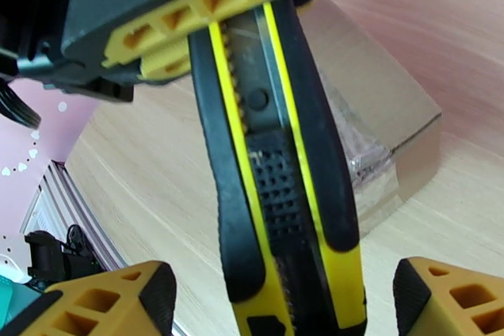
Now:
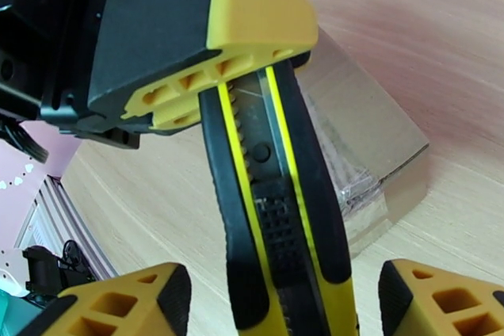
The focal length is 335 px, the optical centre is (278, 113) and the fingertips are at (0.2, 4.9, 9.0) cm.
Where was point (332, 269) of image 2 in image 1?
[337, 235]
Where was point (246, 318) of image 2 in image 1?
[239, 290]
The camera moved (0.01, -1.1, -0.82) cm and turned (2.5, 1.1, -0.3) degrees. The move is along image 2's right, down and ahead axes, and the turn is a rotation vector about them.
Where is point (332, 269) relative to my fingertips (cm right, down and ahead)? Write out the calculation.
Same point in image 1: (337, 235)
Lens distortion: too large to triangulate
Estimated depth ≈ 8.6 cm
Right of the camera ≈ 1.5 cm
Down from the camera ≈ 4.4 cm
From the fingertips = (right, down, depth) - fingertips = (1.5, 4.4, 8.6) - (0.2, 4.9, 9.0) = (1.3, -0.5, -0.4) cm
Would closing now pinch that exact spot? yes
